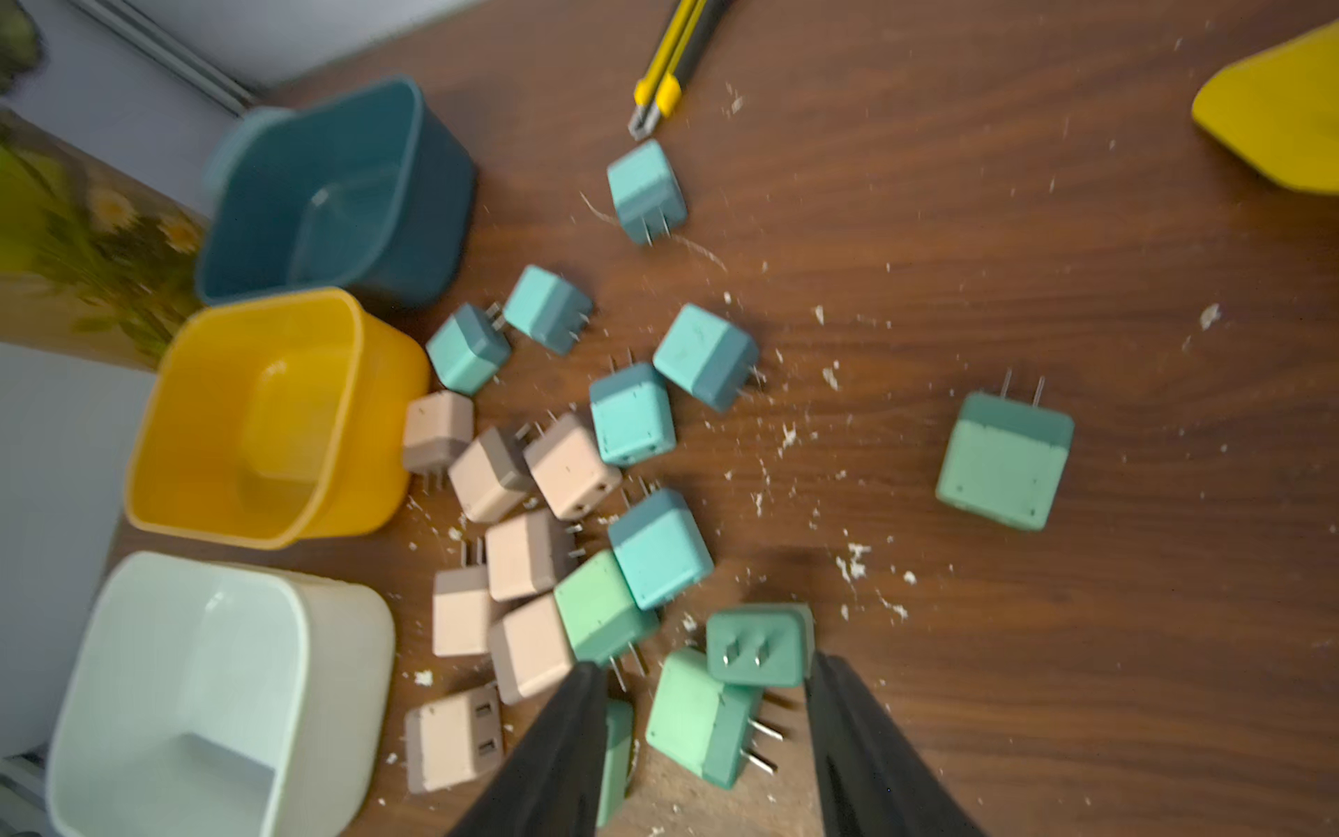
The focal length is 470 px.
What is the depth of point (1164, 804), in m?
0.176
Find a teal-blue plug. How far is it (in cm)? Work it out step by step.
Pixel: (546, 309)
Opposite edges: (514, 288), (581, 330)
Size in pixels = √((581 - 514)² + (330 - 288)²) = 79 px
True size ≈ 5.6 cm
Depth = focal length × true size / size in pixels = 470 × 5.6 / 79 = 33.3 cm
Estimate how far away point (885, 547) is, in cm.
23.5
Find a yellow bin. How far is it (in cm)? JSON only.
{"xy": [272, 431], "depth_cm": 43.7}
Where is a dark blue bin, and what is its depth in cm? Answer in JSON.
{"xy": [351, 187], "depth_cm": 45.5}
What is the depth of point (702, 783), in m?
0.236
